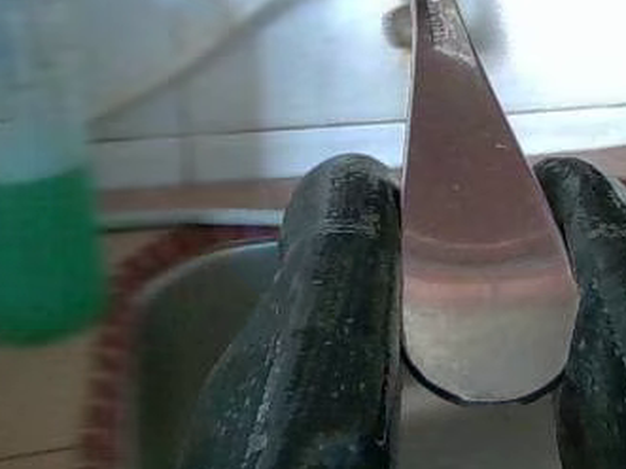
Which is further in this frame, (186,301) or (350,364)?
(186,301)

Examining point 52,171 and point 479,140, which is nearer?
point 479,140

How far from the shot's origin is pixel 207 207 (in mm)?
517

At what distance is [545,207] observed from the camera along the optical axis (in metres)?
0.084

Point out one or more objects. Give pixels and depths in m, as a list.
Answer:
- steel fork (456, 205): 0.087 m

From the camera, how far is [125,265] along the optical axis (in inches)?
17.73

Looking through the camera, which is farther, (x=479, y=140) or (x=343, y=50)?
(x=343, y=50)

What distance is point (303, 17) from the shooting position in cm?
51.8

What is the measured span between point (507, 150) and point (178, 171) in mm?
471

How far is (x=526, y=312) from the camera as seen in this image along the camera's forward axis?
0.075 m

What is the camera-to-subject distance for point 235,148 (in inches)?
21.54

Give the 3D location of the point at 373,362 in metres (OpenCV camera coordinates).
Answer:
(0.005, 0.010, 0.065)

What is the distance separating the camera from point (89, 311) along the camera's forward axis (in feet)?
1.269

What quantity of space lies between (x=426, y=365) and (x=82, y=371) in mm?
306

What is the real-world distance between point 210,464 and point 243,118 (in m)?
0.491

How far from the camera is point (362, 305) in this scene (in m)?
0.070

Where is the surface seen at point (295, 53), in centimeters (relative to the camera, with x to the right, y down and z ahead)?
(-1.2, -12.7, 52.8)
